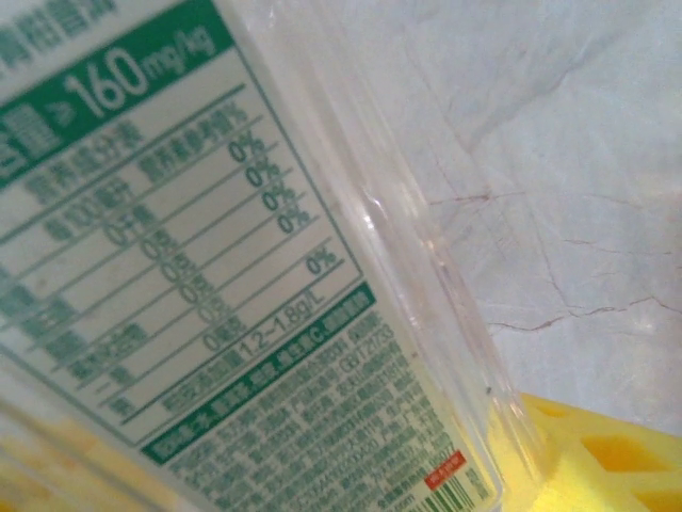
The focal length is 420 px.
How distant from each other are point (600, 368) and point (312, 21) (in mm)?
159

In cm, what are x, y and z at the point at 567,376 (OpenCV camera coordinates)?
(8.8, 4.5, 15.7)

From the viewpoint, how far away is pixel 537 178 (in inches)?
5.48

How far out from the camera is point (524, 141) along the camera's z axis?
5.35 inches

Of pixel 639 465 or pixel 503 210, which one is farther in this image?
pixel 503 210

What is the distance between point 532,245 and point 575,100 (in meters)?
0.05

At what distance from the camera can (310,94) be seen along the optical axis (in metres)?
0.12

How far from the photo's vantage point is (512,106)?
133 millimetres

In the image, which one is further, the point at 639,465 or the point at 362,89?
the point at 362,89

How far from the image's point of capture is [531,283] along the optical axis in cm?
14.6

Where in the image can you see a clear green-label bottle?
(213, 267)

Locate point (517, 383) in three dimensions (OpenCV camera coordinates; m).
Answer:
(0.067, 0.046, 0.153)

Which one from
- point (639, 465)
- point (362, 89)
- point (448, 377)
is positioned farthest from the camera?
point (448, 377)

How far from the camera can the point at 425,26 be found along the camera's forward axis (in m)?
0.12

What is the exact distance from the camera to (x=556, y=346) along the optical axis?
0.15m

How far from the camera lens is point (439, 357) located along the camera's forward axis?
143 mm

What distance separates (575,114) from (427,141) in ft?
0.17

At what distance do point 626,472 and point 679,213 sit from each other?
134 mm
